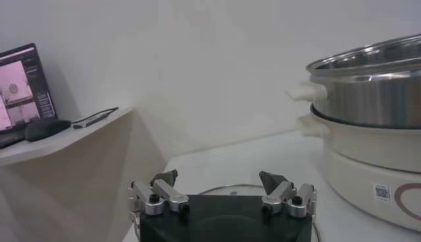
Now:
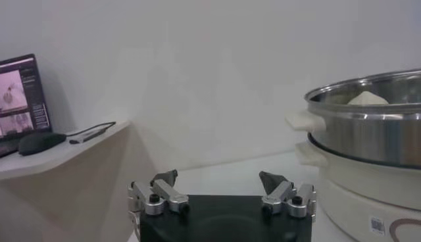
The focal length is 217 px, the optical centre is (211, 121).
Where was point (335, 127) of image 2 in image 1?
[337, 94]
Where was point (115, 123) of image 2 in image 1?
[118, 108]
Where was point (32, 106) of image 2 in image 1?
[37, 95]
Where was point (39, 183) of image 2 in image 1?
[50, 171]
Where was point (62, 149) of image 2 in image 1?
[66, 134]
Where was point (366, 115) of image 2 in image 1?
[370, 77]
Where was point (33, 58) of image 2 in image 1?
[33, 47]
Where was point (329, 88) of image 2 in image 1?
[333, 59]
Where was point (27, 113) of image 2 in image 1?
[33, 103]
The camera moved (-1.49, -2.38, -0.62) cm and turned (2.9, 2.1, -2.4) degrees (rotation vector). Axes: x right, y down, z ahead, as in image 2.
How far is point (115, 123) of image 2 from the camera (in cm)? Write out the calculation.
Match in image 1: (118, 108)
Lens distortion: small
Corrected for the turn = (118, 108) rotated by (-2.9, -2.1, 2.4) degrees = (109, 115)
Parallax in y = 115 - 123 = -8 px, too small to triangulate
Estimated depth ≈ 67.1 cm
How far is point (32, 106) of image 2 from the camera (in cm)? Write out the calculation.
Match in image 1: (37, 95)
Lens distortion: small
Corrected for the turn = (37, 95) rotated by (-2.9, -2.1, 2.4) degrees = (26, 98)
Parallax in y = 98 - 106 = -8 px, too small to triangulate
Estimated depth ≈ 69.2 cm
